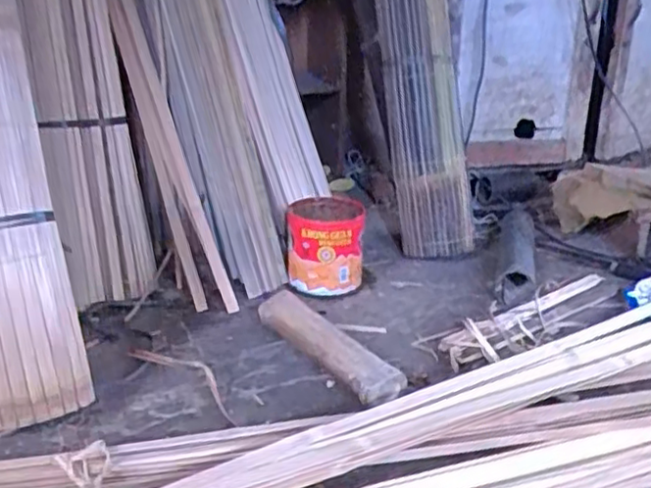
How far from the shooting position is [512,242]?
4.419 ft

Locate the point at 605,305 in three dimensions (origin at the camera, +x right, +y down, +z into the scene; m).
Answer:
(0.540, 0.118, 1.300)

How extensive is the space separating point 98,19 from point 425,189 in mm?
957

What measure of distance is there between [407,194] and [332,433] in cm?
72.6

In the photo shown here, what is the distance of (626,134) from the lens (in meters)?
1.862

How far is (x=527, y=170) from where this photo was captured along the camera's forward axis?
1.799 meters

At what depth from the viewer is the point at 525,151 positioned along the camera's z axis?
1789 millimetres

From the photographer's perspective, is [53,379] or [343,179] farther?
[343,179]

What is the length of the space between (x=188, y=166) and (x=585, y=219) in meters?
0.894

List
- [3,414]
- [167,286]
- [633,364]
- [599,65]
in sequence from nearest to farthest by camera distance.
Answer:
[3,414] → [633,364] → [167,286] → [599,65]

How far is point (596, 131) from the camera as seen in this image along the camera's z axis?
1.774 metres

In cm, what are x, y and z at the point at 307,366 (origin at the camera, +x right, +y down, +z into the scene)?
(-2.9, 19.7, 107.8)

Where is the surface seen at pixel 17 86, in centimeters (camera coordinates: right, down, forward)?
(-46.8, -23.9, 102.4)

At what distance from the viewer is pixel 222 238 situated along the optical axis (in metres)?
1.494

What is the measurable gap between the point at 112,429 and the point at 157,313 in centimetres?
37.1

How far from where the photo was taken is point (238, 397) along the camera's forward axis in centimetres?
103.4

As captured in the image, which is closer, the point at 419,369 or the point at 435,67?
the point at 419,369

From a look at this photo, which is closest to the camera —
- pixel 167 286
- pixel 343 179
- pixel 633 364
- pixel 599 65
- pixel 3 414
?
pixel 3 414

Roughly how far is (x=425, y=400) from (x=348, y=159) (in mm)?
1122

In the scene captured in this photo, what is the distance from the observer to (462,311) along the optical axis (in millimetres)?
1246

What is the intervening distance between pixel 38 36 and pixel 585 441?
1.418m

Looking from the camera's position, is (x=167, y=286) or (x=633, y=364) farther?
(x=167, y=286)

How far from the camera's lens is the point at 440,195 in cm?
142.0
